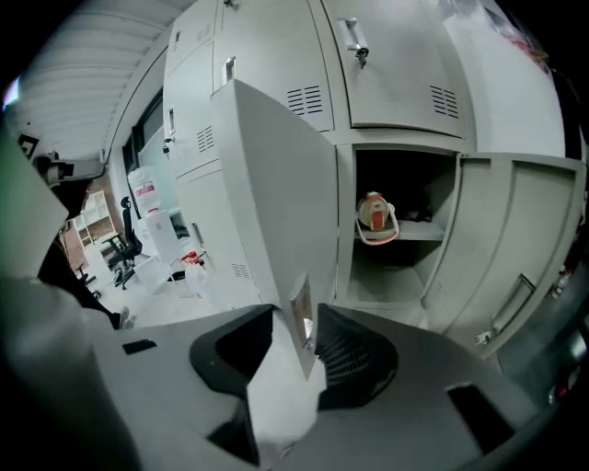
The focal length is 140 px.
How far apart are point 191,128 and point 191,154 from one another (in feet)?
0.266

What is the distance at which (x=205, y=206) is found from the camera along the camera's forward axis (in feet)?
1.353

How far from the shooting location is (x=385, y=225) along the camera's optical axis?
1.110 ft

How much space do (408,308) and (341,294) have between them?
0.710 ft

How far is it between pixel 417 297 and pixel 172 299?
1.775m

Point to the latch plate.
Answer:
(302,317)

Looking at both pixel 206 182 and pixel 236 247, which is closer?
pixel 206 182

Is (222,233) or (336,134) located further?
(222,233)

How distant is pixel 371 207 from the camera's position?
31.0 cm

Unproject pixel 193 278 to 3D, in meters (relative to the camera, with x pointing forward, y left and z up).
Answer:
(0.833, 0.711, -0.302)

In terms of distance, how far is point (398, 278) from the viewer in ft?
1.401

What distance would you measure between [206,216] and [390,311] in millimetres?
670

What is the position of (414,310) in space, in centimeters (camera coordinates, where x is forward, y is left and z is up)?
(31.4, -36.2, -22.8)

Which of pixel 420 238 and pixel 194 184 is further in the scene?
pixel 194 184

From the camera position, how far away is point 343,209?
0.290 m

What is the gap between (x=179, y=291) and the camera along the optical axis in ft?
3.514

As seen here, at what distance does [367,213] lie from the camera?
0.321 m

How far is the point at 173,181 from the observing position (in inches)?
16.30
